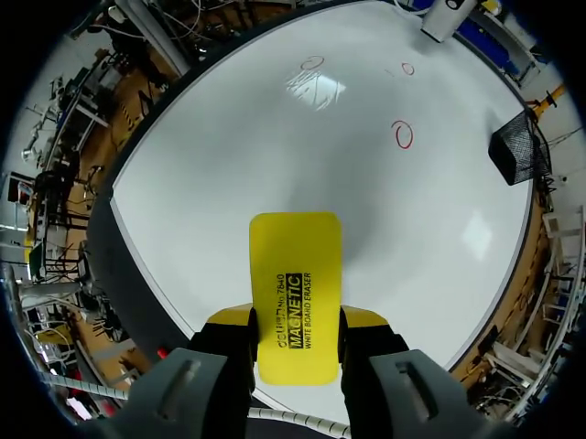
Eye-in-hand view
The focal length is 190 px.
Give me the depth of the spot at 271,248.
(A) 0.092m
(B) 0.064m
A
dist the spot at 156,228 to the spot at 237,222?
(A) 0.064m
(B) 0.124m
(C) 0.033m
B
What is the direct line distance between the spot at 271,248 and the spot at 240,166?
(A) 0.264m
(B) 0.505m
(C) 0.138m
C
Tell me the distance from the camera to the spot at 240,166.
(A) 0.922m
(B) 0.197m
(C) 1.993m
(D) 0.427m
B
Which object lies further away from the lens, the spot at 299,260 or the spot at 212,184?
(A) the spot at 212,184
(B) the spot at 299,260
A
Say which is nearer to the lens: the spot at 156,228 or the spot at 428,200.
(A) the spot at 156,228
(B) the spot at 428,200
B
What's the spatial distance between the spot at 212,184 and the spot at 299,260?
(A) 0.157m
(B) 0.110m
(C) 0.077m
A
